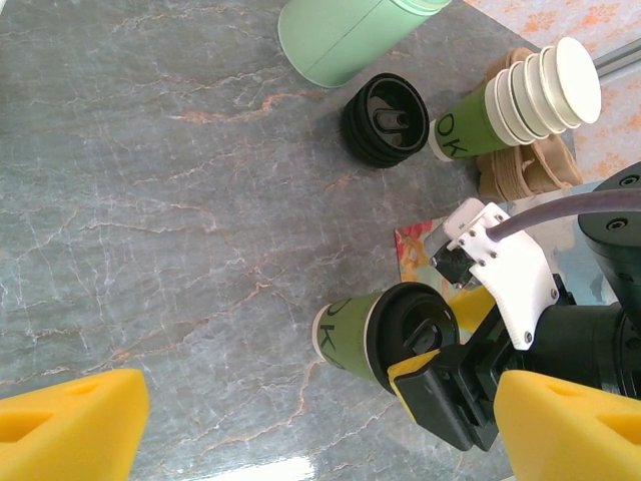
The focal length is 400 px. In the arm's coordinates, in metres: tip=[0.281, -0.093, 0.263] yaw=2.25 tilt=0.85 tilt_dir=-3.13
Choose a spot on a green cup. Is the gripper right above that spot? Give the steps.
Green cup: at (331, 37)
Going straight down, the gripper lands at: (134, 339)
Gap right in the image ~ 0.143 m
Gap up in the image ~ 0.275 m
Image right, in the arm's axes = (cos(yaw), sin(yaw)) = (cos(2.25), sin(2.25)) = (-0.628, 0.778)
Image up, in the arm's axes = (-sin(yaw), cos(yaw)) = (-0.778, -0.628)
Move = gap right * image right + gap up * image up = 0.143 * (-0.628, 0.778) + 0.275 * (-0.778, -0.628) = (-0.304, -0.061) m
Goal = tip + move = (0.281, -0.093) + (-0.304, -0.061) = (-0.023, -0.154) m
Length of the move = sqrt((-0.304)**2 + (-0.061)**2) = 0.310 m
Lined up (within 0.02 m)? 0.310 >= 0.02, so no
